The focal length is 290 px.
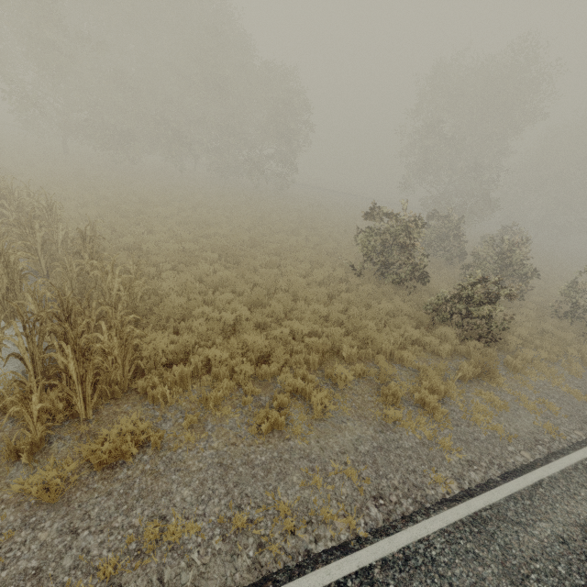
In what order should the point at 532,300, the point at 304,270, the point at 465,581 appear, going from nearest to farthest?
the point at 465,581, the point at 304,270, the point at 532,300

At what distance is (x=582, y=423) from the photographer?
7.71m

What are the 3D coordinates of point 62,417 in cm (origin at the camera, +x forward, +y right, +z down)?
(447, -351, 189)

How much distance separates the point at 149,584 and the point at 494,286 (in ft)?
38.3

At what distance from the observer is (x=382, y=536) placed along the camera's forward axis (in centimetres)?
415

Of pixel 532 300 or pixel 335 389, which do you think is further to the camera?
pixel 532 300

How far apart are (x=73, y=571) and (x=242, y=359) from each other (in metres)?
4.30

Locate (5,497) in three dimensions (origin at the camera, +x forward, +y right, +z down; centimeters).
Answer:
(373, -367, 260)

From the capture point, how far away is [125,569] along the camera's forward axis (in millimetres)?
3381

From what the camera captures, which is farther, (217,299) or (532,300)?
(532,300)

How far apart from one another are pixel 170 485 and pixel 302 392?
302cm

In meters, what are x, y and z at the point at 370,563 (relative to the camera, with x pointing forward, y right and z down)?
(3.80, 0.99, 3.49)

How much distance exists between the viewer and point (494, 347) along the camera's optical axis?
35.3 feet

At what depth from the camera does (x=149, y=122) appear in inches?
1051

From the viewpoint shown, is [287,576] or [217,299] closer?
[287,576]

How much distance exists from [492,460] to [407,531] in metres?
2.87

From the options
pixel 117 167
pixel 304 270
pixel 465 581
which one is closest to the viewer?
pixel 465 581

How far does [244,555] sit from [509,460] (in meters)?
5.55

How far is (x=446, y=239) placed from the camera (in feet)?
65.0

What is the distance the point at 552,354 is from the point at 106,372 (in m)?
14.1

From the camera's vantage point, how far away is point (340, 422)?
6.00m

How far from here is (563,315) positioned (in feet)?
48.6

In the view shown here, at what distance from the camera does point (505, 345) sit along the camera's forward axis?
1065cm
